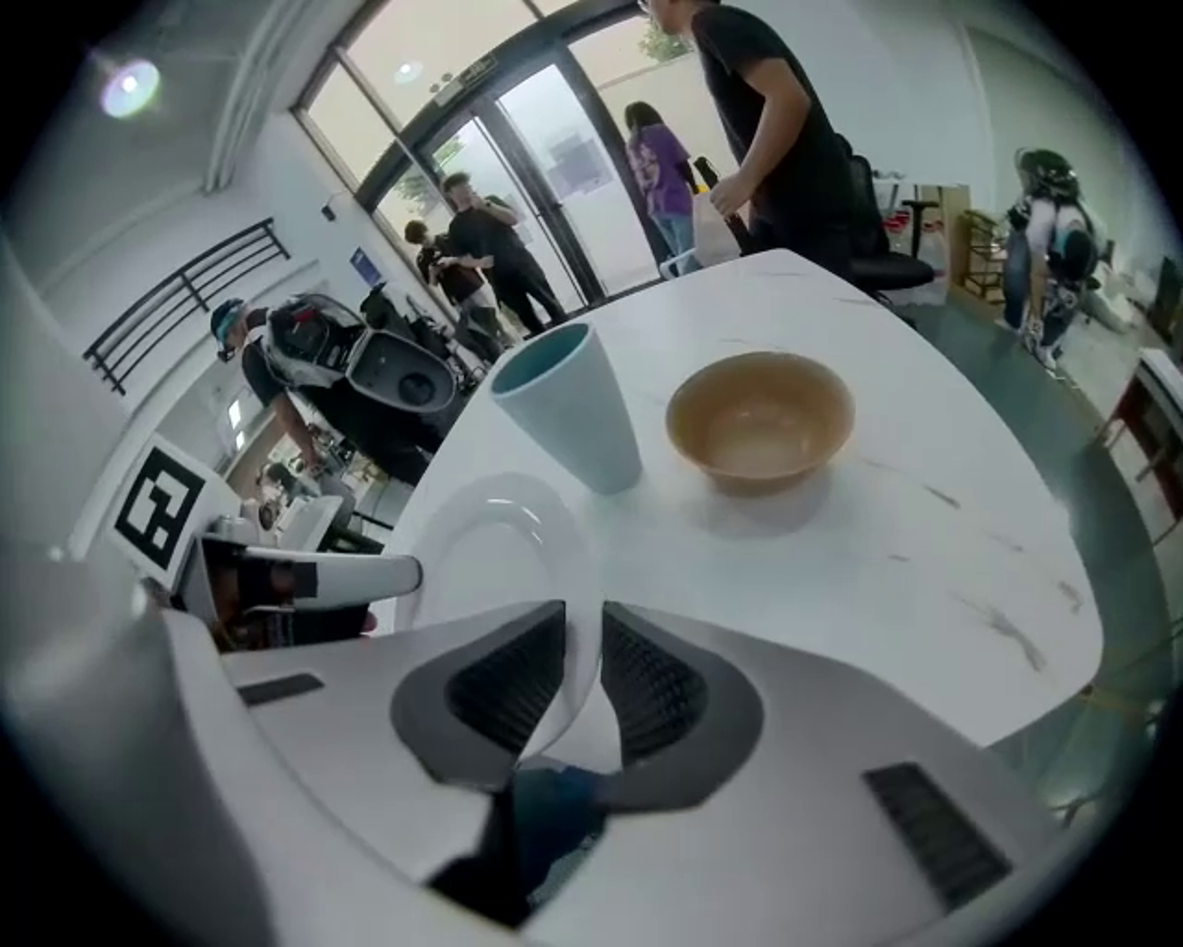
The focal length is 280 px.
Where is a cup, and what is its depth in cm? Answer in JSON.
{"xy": [568, 413], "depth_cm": 16.0}
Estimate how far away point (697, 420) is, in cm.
20.1
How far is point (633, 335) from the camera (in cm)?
39.7
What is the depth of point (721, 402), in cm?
20.3
